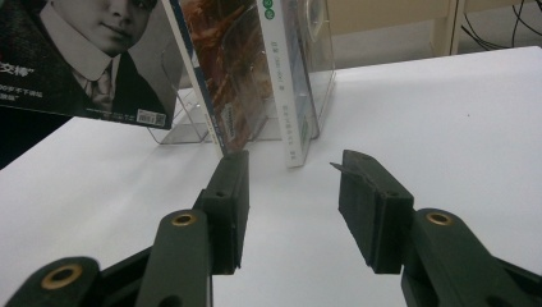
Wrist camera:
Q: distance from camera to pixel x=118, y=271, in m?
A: roughly 0.062 m
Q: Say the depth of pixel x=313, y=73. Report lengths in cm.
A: roughly 28.9 cm
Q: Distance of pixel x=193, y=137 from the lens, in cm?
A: roughly 38.2 cm
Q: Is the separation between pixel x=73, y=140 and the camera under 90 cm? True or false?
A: true
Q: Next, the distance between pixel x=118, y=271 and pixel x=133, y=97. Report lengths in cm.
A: roughly 29.2 cm
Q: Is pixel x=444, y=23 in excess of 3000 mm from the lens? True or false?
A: false
